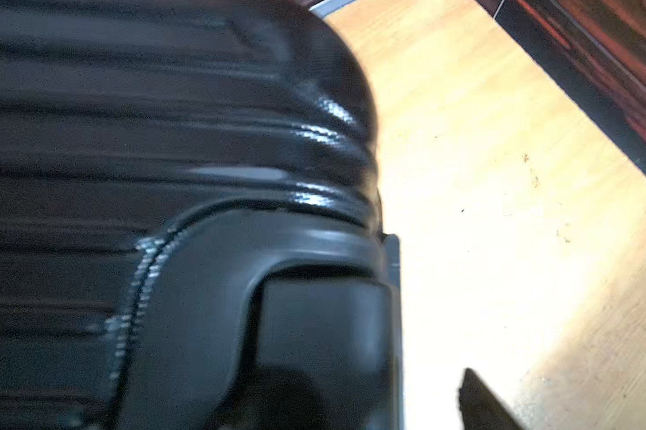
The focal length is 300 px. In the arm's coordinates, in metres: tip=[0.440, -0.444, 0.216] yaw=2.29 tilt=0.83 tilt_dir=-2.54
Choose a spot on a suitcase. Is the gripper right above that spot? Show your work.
Suitcase: pixel (151, 130)
Spot straight below the gripper: (324, 346)
Offset right in the image ≈ -0.065 m
Offset up in the image ≈ 0.070 m
Image right, in the arm's axes = (cos(yaw), sin(yaw)) = (cos(2.29), sin(2.29)) = (-0.659, 0.752)
Image up, in the arm's axes = (-sin(yaw), cos(yaw)) = (-0.752, -0.659)
Move = offset right · image right + offset up · image up = -0.065 · (-0.659, 0.752) + 0.070 · (-0.752, -0.659) = (-0.010, -0.095) m
Target = tip + move = (0.440, -0.444) + (-0.010, -0.095) = (0.430, -0.539) m
Distance to move = √((-0.010)² + (-0.095)²) = 0.096 m
Lined up (within 0.02 m)? 0.096 ≥ 0.02, so no
